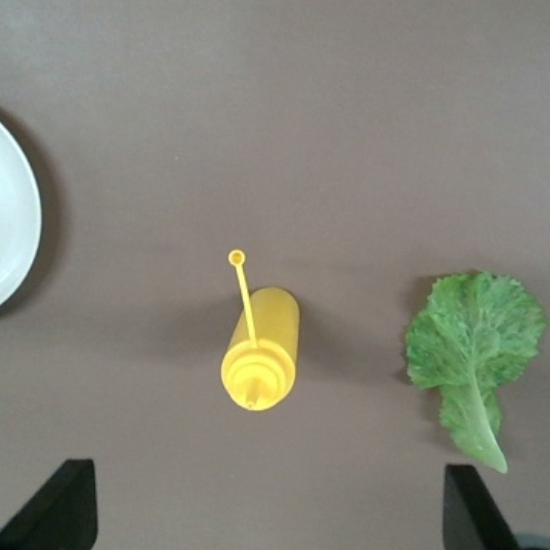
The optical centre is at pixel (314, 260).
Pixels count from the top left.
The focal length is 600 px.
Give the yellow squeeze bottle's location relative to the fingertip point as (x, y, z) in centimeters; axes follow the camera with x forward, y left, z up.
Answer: (20.9, 2.3, 0.0)
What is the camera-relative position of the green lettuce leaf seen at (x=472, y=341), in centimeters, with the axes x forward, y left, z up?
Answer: (50.4, -13.4, -6.8)
